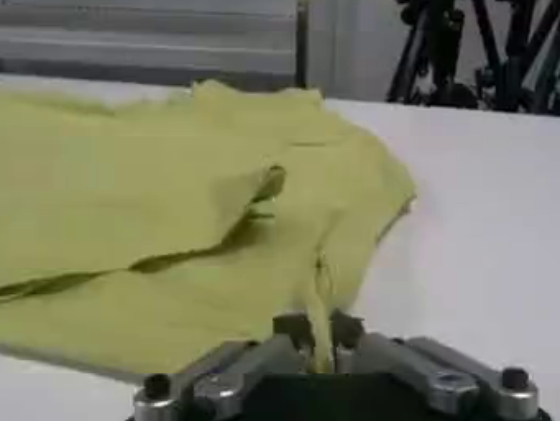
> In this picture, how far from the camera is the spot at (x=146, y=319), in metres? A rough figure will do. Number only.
0.27
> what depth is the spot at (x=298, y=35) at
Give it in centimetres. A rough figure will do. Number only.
88
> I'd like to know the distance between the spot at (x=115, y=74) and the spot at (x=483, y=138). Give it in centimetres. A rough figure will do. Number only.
120
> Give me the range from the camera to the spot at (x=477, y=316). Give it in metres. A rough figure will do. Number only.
0.27
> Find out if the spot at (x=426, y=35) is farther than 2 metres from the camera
No.
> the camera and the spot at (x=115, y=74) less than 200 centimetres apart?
Yes.
